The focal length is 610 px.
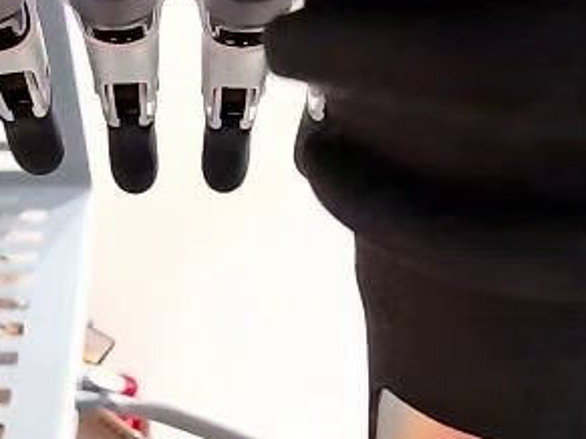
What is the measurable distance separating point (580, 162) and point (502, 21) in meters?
0.016

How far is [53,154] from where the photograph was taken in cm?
17.9

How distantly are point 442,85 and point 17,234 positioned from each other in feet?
0.755

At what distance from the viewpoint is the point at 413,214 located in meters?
0.069

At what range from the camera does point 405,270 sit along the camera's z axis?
7.7cm

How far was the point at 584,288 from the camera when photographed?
0.214ft

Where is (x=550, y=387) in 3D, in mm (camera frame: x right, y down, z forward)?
(30, 20, 76)

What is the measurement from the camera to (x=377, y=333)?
86 millimetres

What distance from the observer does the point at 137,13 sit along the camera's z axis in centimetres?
13.7

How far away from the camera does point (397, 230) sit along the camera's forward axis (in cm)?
7.0

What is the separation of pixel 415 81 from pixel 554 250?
0.85 inches

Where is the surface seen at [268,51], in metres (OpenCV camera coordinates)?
(-0.003, -0.018, 0.072)

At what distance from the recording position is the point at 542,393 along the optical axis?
7.7cm

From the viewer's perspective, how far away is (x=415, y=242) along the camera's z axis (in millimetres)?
69

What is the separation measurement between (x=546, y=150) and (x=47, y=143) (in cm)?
14.6

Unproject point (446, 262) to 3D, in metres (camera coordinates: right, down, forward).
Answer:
(0.016, 0.005, 0.069)
